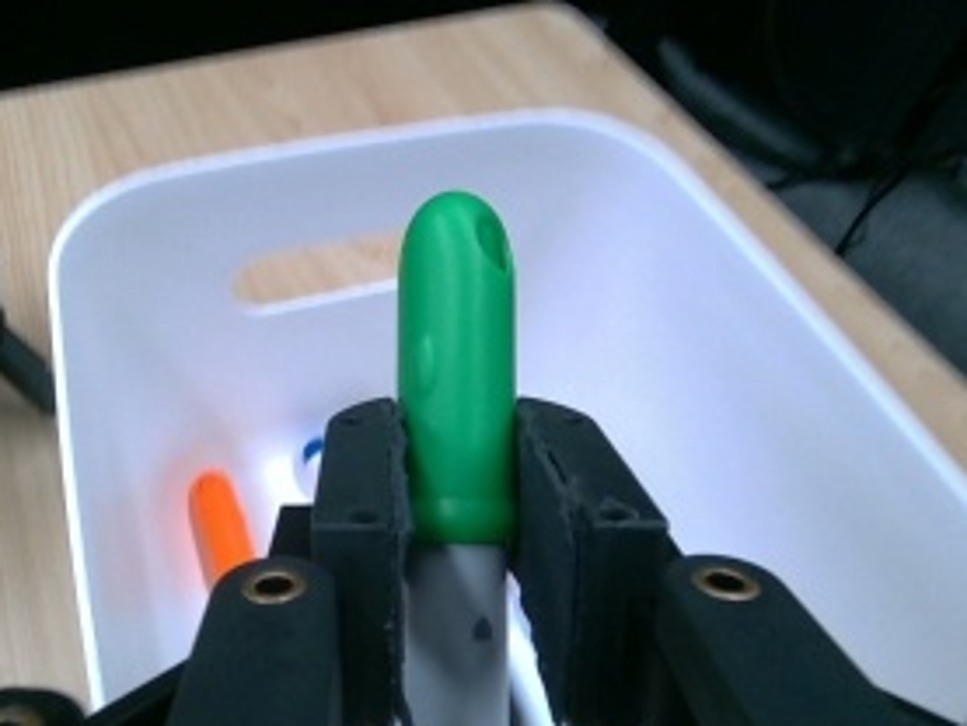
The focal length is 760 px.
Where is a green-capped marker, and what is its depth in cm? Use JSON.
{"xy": [459, 368], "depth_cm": 10.3}
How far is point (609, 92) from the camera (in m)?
0.506
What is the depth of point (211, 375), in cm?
27.3
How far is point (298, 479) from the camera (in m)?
0.314
